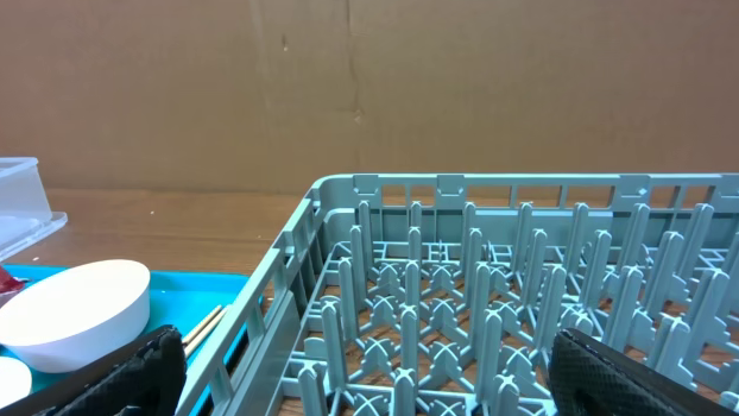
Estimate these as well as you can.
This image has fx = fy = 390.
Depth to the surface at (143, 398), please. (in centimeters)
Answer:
7.9
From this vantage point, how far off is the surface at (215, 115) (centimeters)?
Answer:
64.0
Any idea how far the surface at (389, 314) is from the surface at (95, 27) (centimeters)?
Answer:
66.1
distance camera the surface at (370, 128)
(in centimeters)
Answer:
59.9
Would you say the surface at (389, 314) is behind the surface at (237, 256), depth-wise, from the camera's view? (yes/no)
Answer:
no
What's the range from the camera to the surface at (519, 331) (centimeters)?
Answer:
32.8
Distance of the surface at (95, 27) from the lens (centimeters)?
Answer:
61.5
